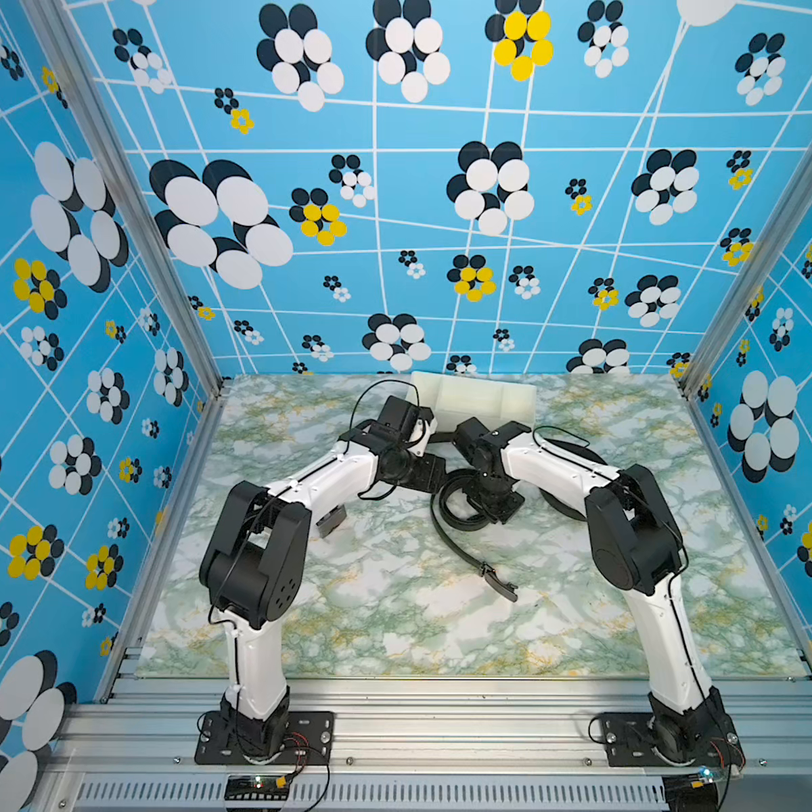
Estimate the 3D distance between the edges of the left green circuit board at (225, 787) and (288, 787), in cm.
9.4
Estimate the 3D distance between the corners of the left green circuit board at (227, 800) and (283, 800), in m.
0.084
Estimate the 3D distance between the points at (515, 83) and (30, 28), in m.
0.699
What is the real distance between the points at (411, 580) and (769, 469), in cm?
74.5
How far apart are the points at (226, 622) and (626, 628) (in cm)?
66.0
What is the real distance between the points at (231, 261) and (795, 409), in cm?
112.5
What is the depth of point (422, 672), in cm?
81.6
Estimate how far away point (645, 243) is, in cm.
98.2
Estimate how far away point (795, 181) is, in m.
0.874
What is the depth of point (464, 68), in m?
0.769
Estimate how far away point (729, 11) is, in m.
0.712
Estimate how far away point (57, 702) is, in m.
0.755
